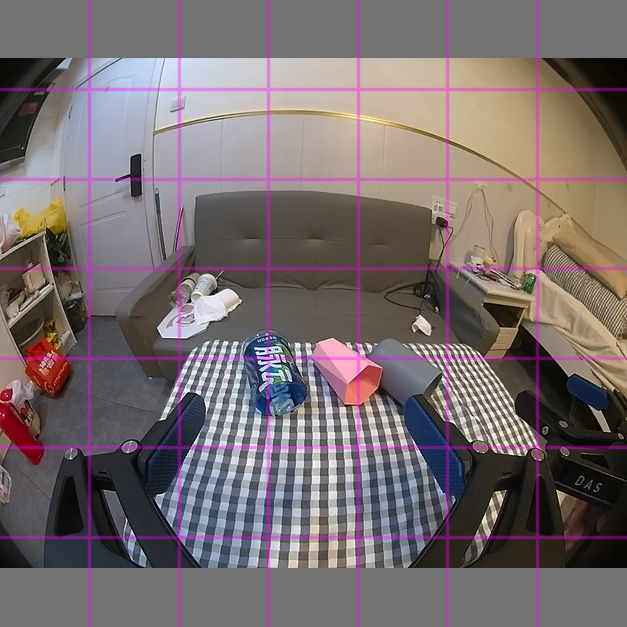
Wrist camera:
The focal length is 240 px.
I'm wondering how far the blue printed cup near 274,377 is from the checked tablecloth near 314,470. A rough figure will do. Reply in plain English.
distance from the checked tablecloth near 314,470 to the blue printed cup near 274,377 is roughly 119 mm
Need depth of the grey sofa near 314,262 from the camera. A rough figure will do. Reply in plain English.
The grey sofa near 314,262 has a depth from the camera of 1079 mm.
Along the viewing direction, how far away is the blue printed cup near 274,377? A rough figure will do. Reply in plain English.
The distance from the camera to the blue printed cup near 274,377 is 273 mm.
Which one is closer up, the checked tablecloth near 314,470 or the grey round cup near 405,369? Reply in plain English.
Comparing the checked tablecloth near 314,470 and the grey round cup near 405,369, the smaller distance from the camera belongs to the checked tablecloth.
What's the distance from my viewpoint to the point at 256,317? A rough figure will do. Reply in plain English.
The z-distance from the camera to the point at 256,317 is 887 mm.
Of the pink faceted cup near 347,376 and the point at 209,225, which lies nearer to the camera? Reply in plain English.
Between the point at 209,225 and the pink faceted cup near 347,376, the nearer to the camera turns out to be the pink faceted cup near 347,376.
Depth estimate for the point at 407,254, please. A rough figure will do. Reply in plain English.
As far as I can tell, the point at 407,254 is 1065 mm from the camera.
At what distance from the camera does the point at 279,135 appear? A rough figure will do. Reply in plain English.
As far as I can tell, the point at 279,135 is 871 mm from the camera.
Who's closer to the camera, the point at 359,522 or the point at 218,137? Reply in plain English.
Looking at the point at 359,522 and the point at 218,137, the camera sits closer to the point at 359,522.
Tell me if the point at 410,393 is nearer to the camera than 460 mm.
yes
